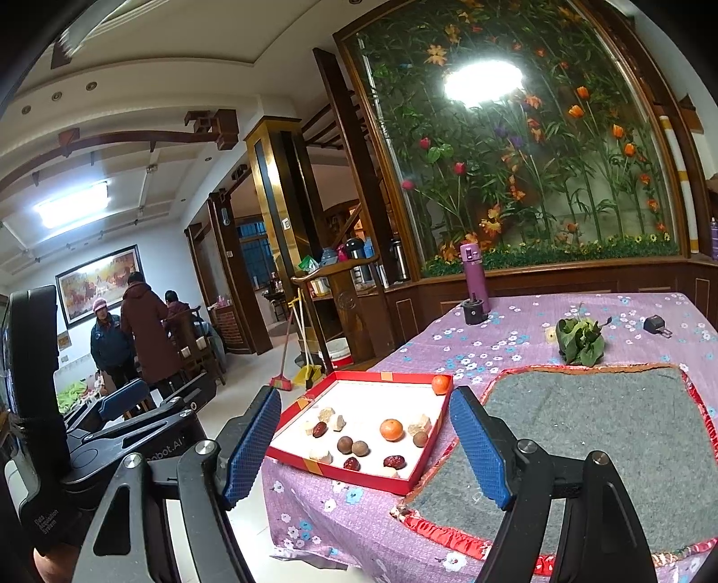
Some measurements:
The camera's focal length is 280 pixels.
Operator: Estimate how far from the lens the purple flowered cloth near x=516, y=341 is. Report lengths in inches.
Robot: 22.6 inches
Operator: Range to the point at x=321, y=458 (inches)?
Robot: 13.4 inches
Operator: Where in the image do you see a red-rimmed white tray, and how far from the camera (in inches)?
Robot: x=359, y=478, 11.7 inches
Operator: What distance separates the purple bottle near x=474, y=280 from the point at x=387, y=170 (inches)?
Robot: 48.0 inches
